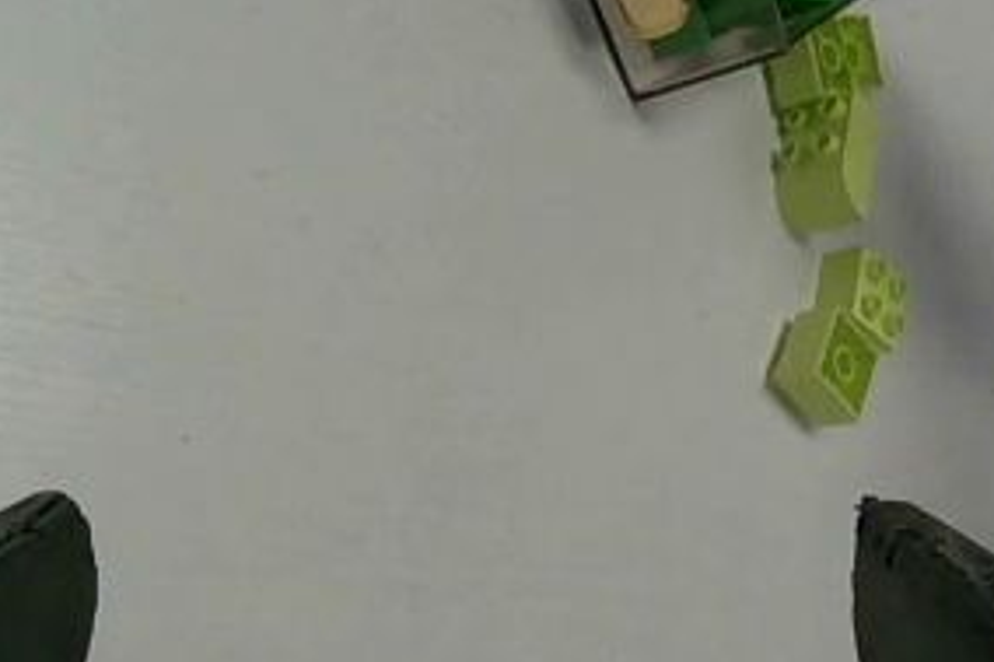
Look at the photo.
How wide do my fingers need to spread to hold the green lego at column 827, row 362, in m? 0.042 meters
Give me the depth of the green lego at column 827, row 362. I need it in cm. Somewhere near 50.4 centimeters.
